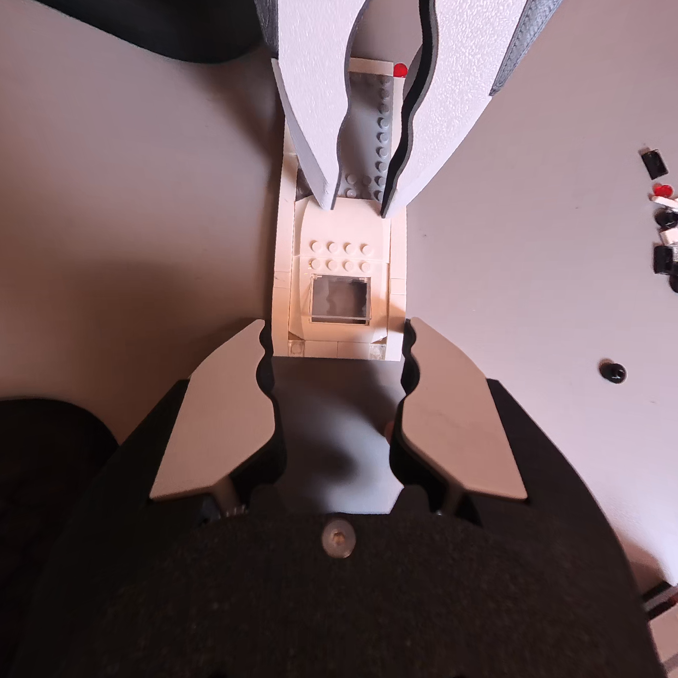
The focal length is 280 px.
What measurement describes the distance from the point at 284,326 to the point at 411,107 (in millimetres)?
99

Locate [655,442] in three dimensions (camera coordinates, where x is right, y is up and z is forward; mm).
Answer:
(172, -56, 155)

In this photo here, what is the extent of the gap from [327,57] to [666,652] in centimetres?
27.2

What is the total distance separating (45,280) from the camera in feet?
0.458

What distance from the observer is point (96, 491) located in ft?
0.198

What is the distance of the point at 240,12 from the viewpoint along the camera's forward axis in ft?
0.469

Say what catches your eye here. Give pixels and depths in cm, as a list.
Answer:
- curved white brick (341, 231): 13.9 cm

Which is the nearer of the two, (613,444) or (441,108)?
(441,108)

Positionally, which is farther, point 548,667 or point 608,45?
point 608,45

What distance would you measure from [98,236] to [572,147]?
26.5 centimetres

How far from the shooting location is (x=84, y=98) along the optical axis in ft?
0.484

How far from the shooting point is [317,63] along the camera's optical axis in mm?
89

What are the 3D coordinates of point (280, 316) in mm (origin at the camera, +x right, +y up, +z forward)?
(-28, 11, 137)

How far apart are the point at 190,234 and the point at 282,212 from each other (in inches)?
1.95

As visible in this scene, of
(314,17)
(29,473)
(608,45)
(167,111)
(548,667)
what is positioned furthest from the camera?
(608,45)

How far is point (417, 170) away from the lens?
114 millimetres

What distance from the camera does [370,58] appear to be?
16.1 cm

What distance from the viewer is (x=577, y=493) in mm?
60
